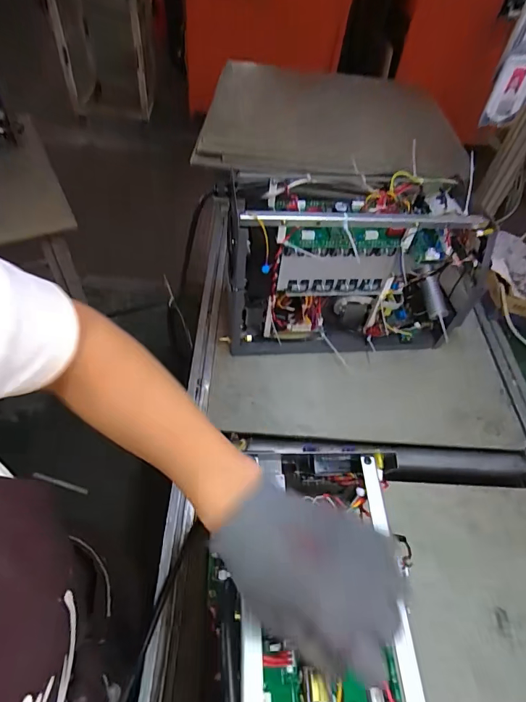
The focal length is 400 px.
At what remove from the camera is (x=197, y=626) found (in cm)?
53.2

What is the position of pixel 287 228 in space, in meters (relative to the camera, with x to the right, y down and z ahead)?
(0.040, -0.194, 0.640)

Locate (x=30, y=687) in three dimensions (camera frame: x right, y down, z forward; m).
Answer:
(-0.111, 0.160, 0.193)

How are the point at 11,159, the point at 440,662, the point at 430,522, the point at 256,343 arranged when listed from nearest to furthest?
1. the point at 440,662
2. the point at 430,522
3. the point at 256,343
4. the point at 11,159

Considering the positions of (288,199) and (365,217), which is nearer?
(365,217)

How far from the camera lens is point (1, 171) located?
4.391 ft

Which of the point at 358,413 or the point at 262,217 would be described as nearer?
the point at 262,217

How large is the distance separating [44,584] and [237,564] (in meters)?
0.110

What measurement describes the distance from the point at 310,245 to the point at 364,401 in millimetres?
323

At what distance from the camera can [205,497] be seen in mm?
285

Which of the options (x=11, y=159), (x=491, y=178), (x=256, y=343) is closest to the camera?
(x=256, y=343)

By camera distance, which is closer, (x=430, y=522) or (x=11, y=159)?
(x=430, y=522)

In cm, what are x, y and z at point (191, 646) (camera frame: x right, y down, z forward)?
(-9.2, 38.1, 52.3)

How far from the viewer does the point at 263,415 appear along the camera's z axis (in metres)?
0.763

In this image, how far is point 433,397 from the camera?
81.6cm

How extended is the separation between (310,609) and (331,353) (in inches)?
25.13

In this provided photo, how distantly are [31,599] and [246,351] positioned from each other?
638mm

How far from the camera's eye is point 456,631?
0.563 meters

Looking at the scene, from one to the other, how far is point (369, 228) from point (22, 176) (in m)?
1.249

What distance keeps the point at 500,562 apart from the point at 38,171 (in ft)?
5.353

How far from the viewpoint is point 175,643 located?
1.730 ft

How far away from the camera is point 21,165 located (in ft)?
4.401

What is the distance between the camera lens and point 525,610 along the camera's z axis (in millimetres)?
585
